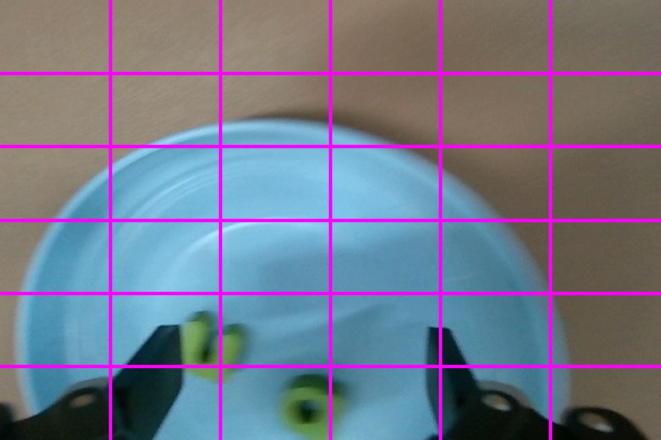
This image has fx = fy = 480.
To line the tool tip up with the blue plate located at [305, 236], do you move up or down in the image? up
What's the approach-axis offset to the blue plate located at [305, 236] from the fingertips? 2.1 cm
